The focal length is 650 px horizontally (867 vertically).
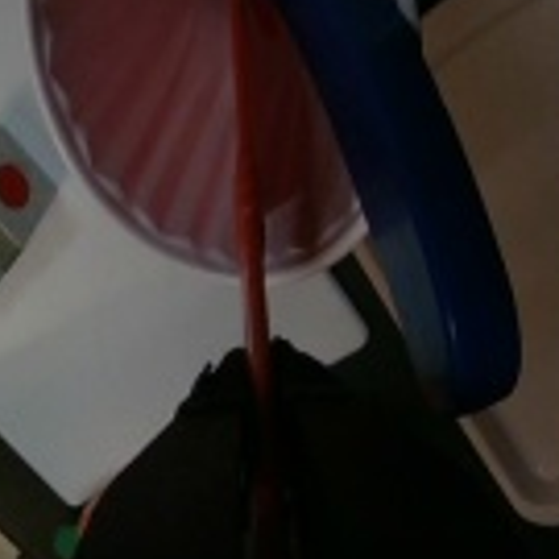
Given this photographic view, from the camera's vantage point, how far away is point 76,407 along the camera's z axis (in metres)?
0.432

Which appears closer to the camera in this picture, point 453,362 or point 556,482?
point 453,362

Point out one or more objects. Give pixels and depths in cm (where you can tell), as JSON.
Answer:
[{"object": "red cup", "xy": [142, 35], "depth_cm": 21.2}, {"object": "blue knife", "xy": [383, 159]}, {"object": "red knife", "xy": [254, 151]}]

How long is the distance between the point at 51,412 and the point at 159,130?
0.911 feet

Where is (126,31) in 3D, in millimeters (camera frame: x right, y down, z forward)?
(-50, -60, 207)

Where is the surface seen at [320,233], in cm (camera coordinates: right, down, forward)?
(1.2, -1.0, 19.8)

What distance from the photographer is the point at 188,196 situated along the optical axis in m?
0.216

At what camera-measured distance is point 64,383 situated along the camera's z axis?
0.423 m

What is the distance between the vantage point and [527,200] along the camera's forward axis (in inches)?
11.18

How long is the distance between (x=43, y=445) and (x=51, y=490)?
0.142 feet

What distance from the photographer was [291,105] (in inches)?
8.29

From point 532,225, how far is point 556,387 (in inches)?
3.05

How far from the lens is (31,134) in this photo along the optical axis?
0.326 metres

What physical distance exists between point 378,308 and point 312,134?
5.44 inches

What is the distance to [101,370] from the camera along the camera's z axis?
0.407 meters

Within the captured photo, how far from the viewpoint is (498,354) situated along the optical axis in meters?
0.131

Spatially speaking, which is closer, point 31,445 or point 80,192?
point 80,192

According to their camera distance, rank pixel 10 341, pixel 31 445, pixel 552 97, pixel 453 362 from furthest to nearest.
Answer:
pixel 31 445 → pixel 10 341 → pixel 552 97 → pixel 453 362
